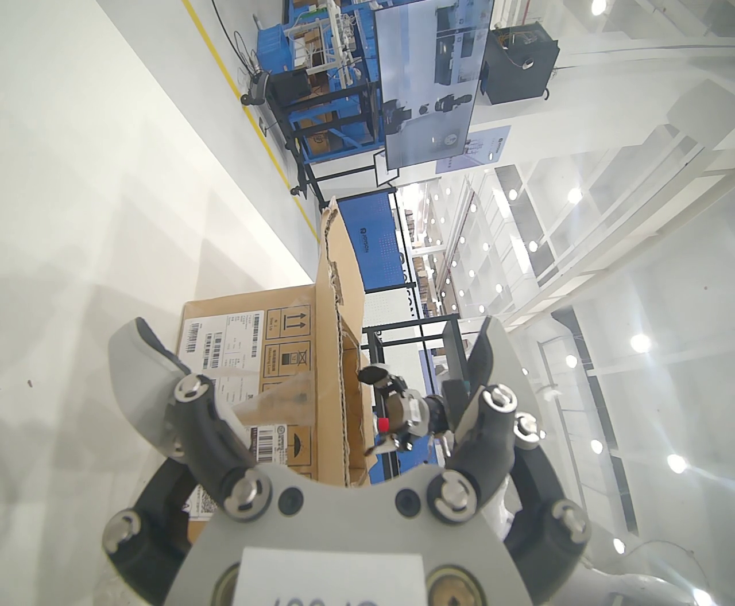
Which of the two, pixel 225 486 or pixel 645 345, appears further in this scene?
pixel 645 345

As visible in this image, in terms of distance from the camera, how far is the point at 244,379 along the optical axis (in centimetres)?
25.5

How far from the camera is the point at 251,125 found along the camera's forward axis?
6.777 ft

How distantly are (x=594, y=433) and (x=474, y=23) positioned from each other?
5649 mm

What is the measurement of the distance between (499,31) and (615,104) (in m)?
1.556

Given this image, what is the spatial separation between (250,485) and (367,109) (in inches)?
117.86

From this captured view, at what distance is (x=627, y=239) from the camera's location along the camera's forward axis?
11.660 feet

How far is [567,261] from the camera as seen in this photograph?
13.966 feet

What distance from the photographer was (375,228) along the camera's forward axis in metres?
3.709

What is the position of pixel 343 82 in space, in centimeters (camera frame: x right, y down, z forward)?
(-7.4, -208.5, 245.6)

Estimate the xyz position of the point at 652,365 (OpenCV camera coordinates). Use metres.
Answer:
(4.142, 0.794, 3.485)

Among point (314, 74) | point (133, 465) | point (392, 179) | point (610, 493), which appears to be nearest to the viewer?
point (133, 465)

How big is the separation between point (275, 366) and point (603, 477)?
613.5 cm

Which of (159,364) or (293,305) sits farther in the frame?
(293,305)

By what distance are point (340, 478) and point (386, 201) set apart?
3.962m

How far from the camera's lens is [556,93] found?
114.72 inches

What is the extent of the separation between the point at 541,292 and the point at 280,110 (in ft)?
15.235

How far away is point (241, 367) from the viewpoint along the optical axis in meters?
0.261

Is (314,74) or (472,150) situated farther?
(472,150)

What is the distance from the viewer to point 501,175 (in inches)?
180.86

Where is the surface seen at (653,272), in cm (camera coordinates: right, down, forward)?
(413.1, -48.3, 347.1)

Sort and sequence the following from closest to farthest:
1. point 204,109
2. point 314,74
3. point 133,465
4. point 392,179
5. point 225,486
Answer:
point 225,486, point 133,465, point 204,109, point 314,74, point 392,179

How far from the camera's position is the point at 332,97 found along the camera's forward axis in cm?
232.5
